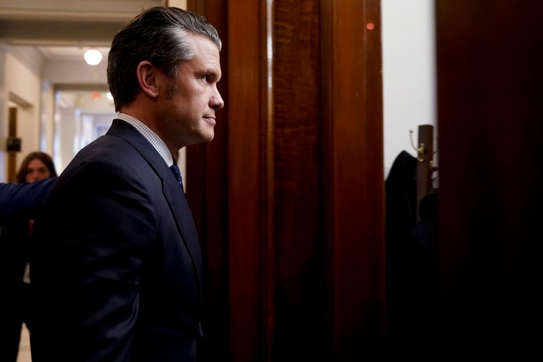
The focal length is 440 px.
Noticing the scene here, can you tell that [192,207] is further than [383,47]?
No

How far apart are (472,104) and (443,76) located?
0.04 metres

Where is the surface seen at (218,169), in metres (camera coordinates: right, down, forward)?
(-0.18, -0.04, 1.55)

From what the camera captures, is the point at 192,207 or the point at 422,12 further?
the point at 422,12

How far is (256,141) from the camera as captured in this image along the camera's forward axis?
1.50 metres

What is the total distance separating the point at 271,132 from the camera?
149 centimetres

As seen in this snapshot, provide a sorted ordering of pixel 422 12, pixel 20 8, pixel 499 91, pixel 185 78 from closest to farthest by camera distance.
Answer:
pixel 499 91, pixel 185 78, pixel 422 12, pixel 20 8

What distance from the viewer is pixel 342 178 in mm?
1467

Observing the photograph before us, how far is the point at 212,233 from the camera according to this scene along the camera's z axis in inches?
61.1

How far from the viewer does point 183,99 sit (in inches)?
45.3

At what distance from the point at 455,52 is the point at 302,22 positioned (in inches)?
48.3

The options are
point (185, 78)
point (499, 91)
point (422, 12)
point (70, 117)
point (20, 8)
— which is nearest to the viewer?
point (499, 91)

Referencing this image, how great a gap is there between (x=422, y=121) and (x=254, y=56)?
3.21 ft

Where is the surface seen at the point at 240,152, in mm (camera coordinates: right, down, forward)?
(-104, -97, 1497)

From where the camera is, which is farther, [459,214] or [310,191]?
[310,191]

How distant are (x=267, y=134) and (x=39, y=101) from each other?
6.81 meters

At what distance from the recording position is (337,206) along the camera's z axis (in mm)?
1462

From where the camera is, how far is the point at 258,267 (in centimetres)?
149

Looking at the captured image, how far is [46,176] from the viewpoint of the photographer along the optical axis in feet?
9.61

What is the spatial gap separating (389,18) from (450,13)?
1.80 metres

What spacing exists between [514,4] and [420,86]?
1814mm

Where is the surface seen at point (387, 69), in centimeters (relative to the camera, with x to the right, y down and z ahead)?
(55, -53, 209)

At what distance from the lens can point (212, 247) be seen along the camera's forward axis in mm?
1553
